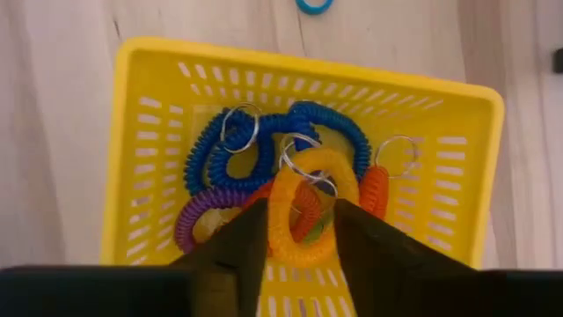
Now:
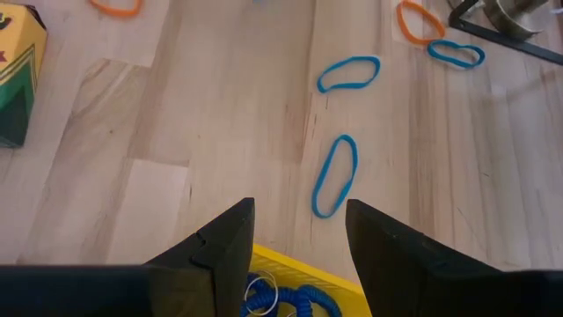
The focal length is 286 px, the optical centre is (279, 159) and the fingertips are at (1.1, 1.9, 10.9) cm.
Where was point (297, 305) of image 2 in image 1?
[294, 129]
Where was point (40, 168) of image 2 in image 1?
out of view
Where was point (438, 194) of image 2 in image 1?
out of view
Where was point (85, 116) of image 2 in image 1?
out of view
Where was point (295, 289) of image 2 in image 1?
[286, 112]
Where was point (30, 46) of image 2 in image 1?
out of view
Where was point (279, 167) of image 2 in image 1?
out of view
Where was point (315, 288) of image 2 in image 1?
[316, 105]
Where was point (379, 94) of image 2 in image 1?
out of view
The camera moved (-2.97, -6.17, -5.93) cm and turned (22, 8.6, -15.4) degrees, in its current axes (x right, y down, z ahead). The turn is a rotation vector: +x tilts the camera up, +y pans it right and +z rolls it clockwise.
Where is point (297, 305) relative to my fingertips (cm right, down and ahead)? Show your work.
Match in image 1: (294, 129)
Lens distortion: small
Without the rotation = (294, 129) rotated by (-22, -8.6, 15.4) degrees = (243, 239)
Parallax in y = 239 - 305 = -66 px
Pixels from centre = 239 - 159 = 80 px
Depth = (focal length * move down - pixels from centre * move ahead) / parallax = (286 * (-6.17) - 80 * (-5.93)) / (-66) = (-1764.62 - (-474.4)) / (-66) = -1290.22 / (-66) = 19.5 cm
Right of the camera = (x - centre x) * depth / focal length = (297 - 279) * 19.5 / 286 = 1.2 cm
Down from the camera = (y - centre y) * depth / focal length = (305 - 159) * 19.5 / 286 = 10.0 cm
From the fingertips = (right, down, depth) - fingertips = (1.2, 10.0, 19.5) - (1.1, 1.9, 10.9) = (0.1, 8.1, 8.6) cm
Between the fingers? no
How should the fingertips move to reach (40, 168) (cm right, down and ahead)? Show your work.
Match in image 1: out of view, so can't triangulate
Estimated depth ≈ 19.9 cm
Right of the camera ≈ -17.0 cm
Down from the camera ≈ 0.6 cm
From the fingertips = (right, down, depth) - fingertips = (-17.0, 0.6, 19.9) - (1.1, 1.9, 10.9) = (-18.1, -1.3, 9.0) cm
Between the fingers? no
